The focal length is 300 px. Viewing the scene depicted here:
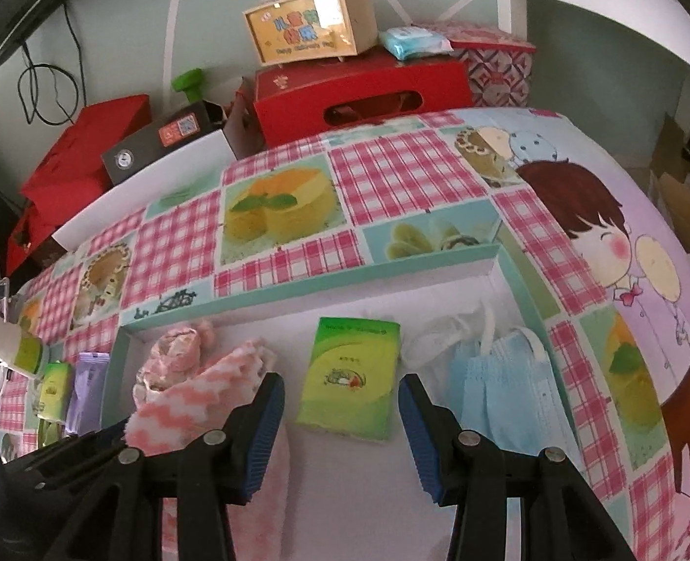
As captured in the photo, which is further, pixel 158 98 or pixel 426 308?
pixel 158 98

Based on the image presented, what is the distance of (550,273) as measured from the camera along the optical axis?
0.181 meters

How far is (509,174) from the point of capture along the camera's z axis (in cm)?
24.2

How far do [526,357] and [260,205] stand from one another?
252 millimetres

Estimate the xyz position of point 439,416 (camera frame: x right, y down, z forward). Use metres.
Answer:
(0.031, 0.043, 0.086)

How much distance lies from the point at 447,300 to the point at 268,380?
0.400ft

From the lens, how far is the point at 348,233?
0.767ft

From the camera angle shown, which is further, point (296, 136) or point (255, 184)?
point (296, 136)

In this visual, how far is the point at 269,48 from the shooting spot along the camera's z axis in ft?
1.368

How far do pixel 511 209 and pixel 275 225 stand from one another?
20.2 cm

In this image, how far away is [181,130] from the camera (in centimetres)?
33.7

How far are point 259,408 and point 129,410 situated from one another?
0.548ft

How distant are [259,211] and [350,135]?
0.140 m

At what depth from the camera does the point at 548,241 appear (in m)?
0.196

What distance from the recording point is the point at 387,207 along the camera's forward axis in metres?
0.242

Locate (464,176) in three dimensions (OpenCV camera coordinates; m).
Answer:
(0.108, -0.095, 0.248)

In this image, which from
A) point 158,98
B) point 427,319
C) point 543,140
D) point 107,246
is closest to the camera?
point 427,319

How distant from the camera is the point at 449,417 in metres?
0.085

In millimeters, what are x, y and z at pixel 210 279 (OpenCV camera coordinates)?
(-114, -2, 237)

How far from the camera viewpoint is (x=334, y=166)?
287mm

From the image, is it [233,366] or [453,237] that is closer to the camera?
[233,366]

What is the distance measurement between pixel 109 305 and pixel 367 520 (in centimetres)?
31.5

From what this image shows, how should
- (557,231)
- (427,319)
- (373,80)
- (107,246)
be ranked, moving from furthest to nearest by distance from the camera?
(373,80) → (107,246) → (557,231) → (427,319)
